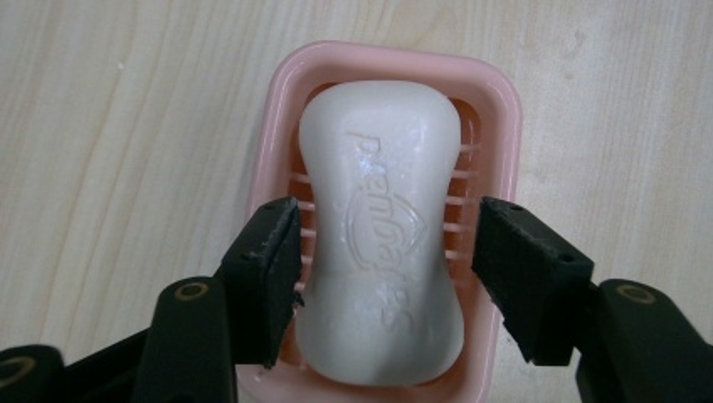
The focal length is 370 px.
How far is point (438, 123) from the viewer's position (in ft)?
0.348

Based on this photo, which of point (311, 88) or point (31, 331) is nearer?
point (311, 88)

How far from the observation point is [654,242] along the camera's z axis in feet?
0.475

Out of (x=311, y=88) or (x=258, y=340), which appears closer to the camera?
(x=258, y=340)

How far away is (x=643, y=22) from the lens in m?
0.150

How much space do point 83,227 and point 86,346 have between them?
50 millimetres

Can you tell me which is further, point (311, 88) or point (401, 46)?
point (401, 46)

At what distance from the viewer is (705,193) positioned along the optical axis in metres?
0.145

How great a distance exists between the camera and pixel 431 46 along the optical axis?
15.3 cm

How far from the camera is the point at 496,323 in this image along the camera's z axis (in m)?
0.115

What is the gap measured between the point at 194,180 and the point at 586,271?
5.60 inches

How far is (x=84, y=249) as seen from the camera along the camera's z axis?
15.4 centimetres

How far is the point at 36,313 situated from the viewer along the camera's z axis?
0.153 m

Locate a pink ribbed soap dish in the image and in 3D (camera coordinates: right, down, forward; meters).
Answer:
(495,126), at (0.045, -0.025, 0.119)

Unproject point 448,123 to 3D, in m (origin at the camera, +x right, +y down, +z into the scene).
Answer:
(0.027, -0.023, 0.108)

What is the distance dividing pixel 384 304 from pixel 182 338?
57 mm

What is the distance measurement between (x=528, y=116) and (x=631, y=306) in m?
0.105

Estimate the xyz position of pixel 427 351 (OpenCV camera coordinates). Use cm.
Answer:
(2.0, 4.2, 10.3)
